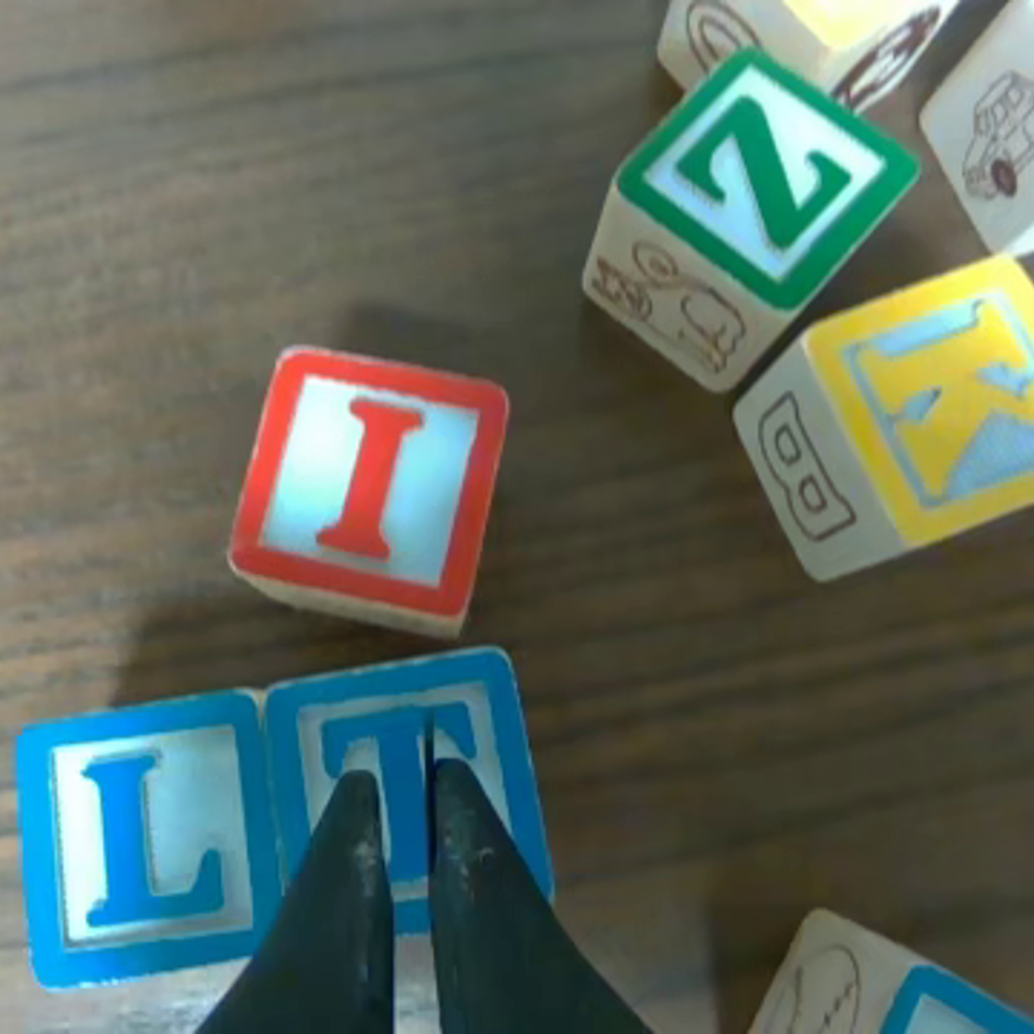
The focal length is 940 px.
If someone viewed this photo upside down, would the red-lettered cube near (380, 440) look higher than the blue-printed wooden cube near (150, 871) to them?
no

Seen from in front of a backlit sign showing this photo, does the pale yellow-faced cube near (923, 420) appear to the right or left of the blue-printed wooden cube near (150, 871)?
right

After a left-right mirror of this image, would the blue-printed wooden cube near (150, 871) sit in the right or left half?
right

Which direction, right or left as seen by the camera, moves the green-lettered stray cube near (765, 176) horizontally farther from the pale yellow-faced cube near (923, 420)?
left

